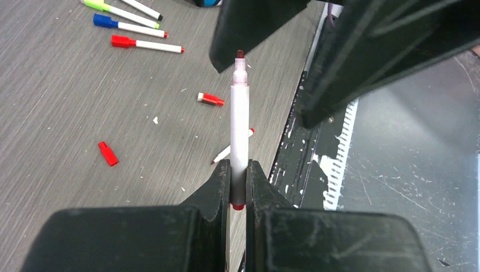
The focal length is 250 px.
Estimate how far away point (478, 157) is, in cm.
55.4
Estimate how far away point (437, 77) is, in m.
0.581
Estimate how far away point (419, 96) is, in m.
0.545
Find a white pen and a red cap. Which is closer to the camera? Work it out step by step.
White pen: at (239, 88), depth ≈ 11.4 cm
Red cap: at (122, 42), depth ≈ 35.6 cm
Depths: 11.4 < 35.6
Closer to the camera: white pen
